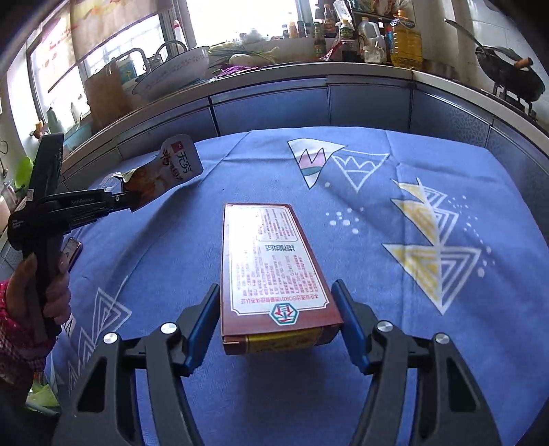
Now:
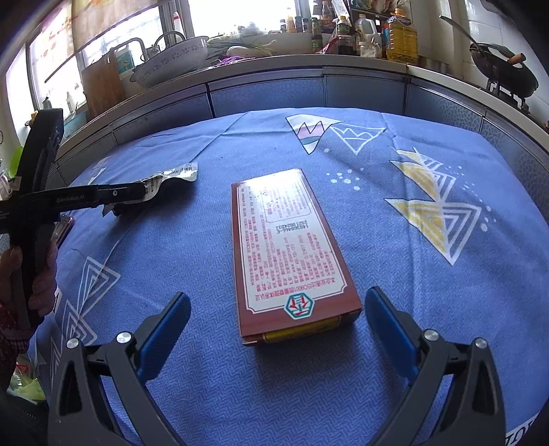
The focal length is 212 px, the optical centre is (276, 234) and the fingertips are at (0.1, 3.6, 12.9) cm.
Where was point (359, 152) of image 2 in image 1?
[359, 189]
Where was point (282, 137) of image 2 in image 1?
[283, 166]
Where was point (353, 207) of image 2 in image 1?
[349, 255]
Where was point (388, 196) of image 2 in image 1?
[386, 240]
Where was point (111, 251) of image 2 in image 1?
[120, 286]
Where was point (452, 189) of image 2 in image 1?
[452, 231]
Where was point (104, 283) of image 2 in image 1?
[116, 318]
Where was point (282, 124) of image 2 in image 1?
[284, 149]
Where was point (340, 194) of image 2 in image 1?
[338, 239]
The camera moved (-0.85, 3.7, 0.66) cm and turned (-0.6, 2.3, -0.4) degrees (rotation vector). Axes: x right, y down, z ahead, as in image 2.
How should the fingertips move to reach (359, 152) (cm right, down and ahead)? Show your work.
Match in image 1: (359, 189)
Lens distortion: too large to triangulate
Depth by eye ≈ 20.0 cm
Right of the camera ≈ 8.8 cm
Down from the camera ≈ -8.6 cm
From the fingertips = (right, down, depth) - fingertips = (8.8, -8.6, 20.0) - (0.1, 3.6, 12.9) = (8.7, -12.2, 7.1) cm
Between the fingers? no
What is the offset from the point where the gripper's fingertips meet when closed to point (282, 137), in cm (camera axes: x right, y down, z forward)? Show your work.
Match in image 1: (283, 166)
Lens distortion: too large to triangulate
Depth by eye ≈ 24.8 cm
Right of the camera ≈ 0.8 cm
Down from the camera ≈ -12.2 cm
From the fingertips = (right, down, depth) - fingertips = (0.8, -12.2, 24.8) - (0.1, 3.6, 12.9) = (0.7, -15.8, 11.9) cm
Between the fingers? no
